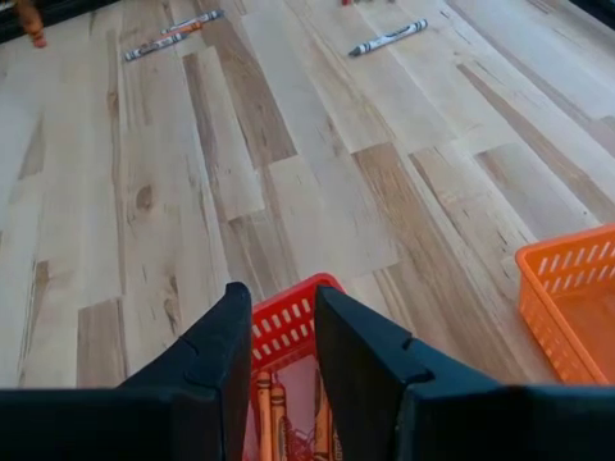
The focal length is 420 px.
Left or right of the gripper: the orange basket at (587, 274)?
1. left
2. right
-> 2
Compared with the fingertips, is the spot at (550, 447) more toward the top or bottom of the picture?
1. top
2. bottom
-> 2
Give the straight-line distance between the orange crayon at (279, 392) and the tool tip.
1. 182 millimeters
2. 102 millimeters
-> 1
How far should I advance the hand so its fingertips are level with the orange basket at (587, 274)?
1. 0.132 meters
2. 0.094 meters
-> 1
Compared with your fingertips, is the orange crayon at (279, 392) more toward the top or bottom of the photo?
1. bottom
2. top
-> 1
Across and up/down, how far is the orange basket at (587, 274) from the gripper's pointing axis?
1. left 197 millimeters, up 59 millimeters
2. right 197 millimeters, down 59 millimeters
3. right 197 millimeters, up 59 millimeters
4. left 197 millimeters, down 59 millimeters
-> 2
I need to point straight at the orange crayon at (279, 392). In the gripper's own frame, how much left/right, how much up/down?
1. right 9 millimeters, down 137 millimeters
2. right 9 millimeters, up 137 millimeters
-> 1
